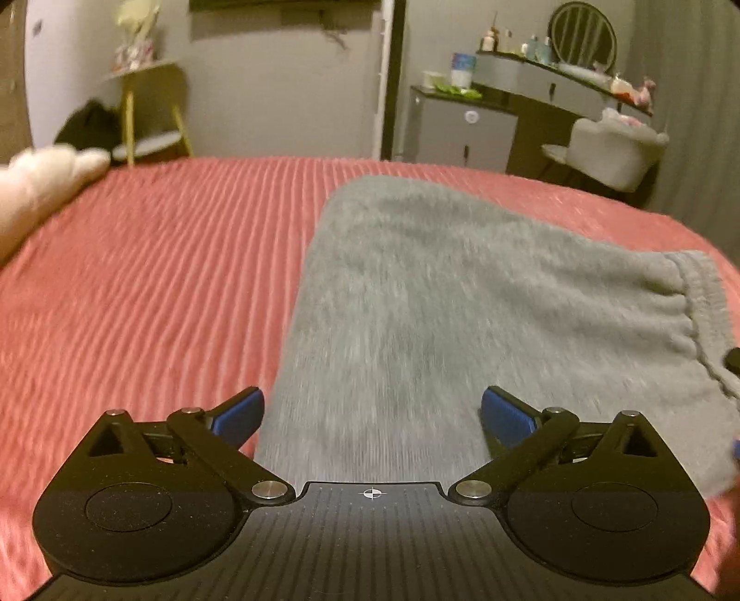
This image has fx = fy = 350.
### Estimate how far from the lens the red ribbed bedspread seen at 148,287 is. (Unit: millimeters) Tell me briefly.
Its depth is about 234 millimeters.

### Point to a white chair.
610,148

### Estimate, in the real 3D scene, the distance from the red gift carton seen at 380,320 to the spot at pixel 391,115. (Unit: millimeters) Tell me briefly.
I don't see any red gift carton in this image.

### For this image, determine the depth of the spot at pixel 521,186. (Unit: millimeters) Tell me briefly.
I'd say 453 millimeters.

